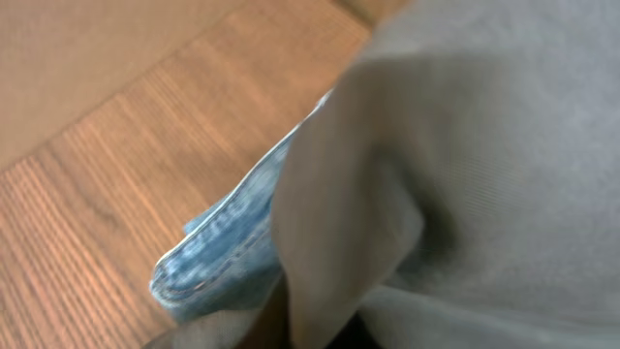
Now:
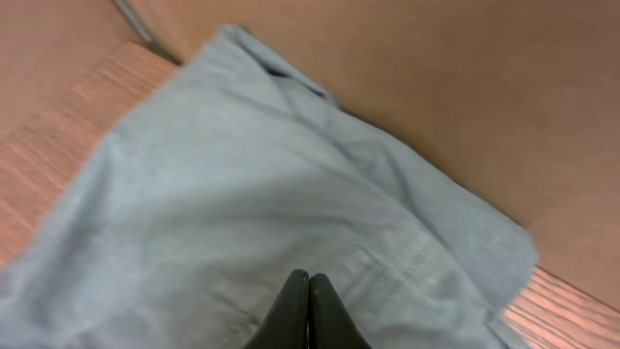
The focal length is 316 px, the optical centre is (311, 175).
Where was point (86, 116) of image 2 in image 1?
[236, 53]
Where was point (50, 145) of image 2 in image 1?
[195, 79]
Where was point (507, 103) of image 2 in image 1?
out of view
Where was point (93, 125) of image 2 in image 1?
[243, 64]
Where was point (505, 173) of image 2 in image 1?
out of view
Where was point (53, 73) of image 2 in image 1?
out of view
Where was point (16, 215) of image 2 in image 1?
[158, 152]
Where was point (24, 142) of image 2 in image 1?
[169, 71]
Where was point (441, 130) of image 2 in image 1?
out of view
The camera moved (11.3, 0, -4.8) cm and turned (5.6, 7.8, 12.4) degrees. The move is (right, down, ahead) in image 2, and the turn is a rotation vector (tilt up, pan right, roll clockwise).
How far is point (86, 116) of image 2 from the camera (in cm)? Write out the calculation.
In image 1: (236, 53)
Lens distortion: small
Corrected for the turn = (236, 53) rotated by (-5.6, -7.8, -12.4) degrees = (170, 106)
Disparity in x = 170 - 86 = 84 px
Pixels from centre = 170 - 311 = -141 px
Depth = (focal length × move right - pixels from centre × move ahead) / disparity = (316 × 11.3 - (-141) × (-4.8)) / 84 = (3570.8 - 676.8) / 84 = 2894 / 84 = 34.5 cm
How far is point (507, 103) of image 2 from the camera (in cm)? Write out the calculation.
In image 1: out of view, so can't triangulate
Depth by eye ≈ 13.6 cm
